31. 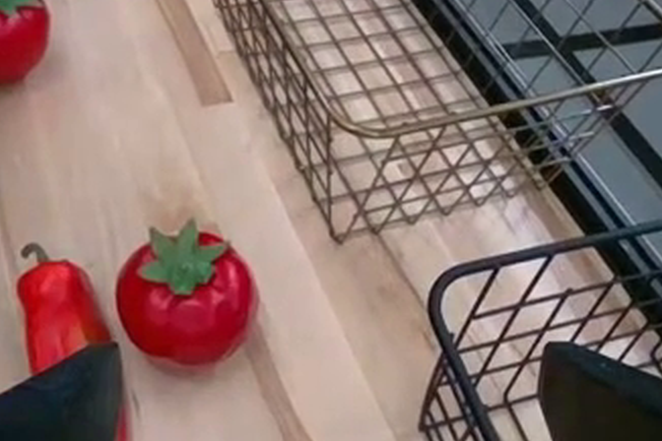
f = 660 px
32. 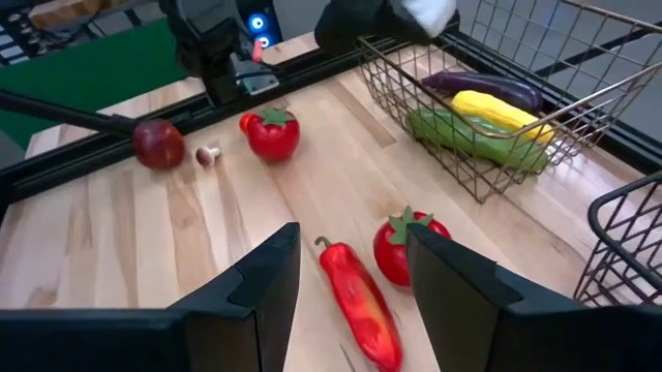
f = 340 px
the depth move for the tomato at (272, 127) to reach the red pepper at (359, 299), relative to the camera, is closer
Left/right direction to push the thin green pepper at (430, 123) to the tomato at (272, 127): left.
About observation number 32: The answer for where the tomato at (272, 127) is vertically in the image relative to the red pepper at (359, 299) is up.
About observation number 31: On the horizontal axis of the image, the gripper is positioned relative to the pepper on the right.
